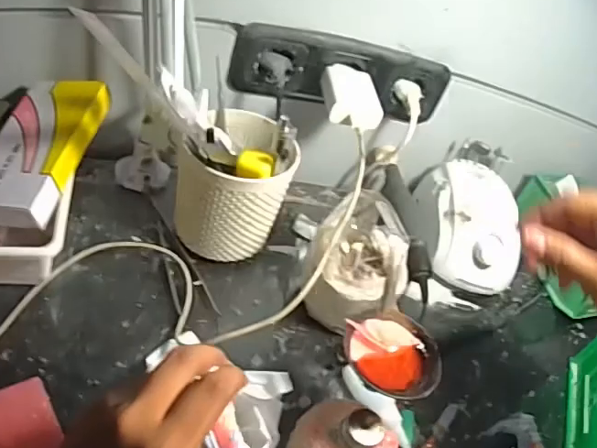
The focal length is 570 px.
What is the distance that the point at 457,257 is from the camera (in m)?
0.564

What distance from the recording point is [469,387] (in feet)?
1.647

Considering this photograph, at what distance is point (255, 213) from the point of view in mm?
483

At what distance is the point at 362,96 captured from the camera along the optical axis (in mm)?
529

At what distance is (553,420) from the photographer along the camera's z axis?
50.6cm

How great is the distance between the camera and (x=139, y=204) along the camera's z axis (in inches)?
20.95

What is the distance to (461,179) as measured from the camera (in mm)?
589

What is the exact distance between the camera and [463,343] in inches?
21.04

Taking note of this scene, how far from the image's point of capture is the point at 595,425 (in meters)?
0.466
